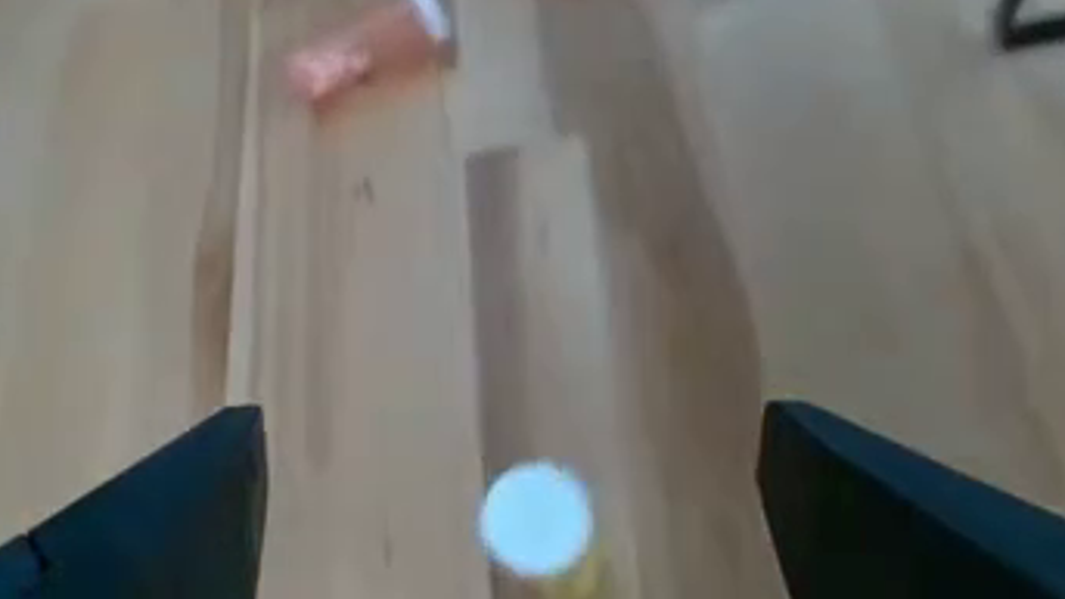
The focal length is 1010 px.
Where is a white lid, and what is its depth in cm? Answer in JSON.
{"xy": [532, 507], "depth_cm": 24.2}
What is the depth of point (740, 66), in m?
0.358
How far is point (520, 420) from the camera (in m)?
0.317
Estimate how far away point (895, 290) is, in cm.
30.8
